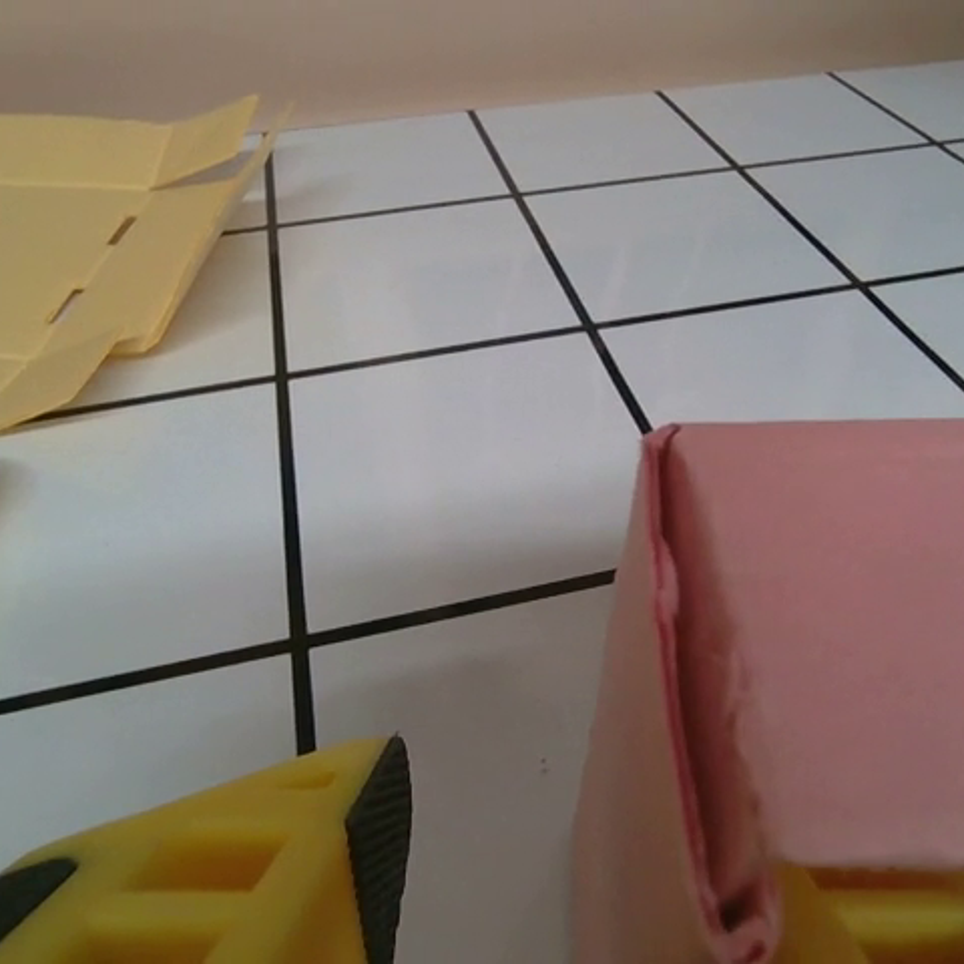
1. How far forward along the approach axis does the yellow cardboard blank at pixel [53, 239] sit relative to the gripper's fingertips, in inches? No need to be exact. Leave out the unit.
9
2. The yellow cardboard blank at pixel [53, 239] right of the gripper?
No.
